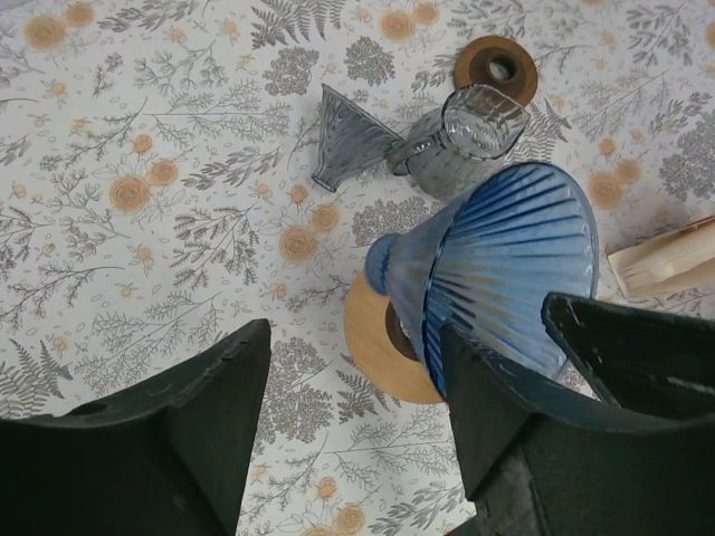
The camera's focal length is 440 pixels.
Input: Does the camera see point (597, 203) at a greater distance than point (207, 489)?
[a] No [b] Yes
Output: [b]
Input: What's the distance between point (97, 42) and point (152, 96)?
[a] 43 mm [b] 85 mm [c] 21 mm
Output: [b]
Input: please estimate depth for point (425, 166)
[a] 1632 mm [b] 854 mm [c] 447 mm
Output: [c]
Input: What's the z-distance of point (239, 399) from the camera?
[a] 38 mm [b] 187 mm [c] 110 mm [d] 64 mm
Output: [c]
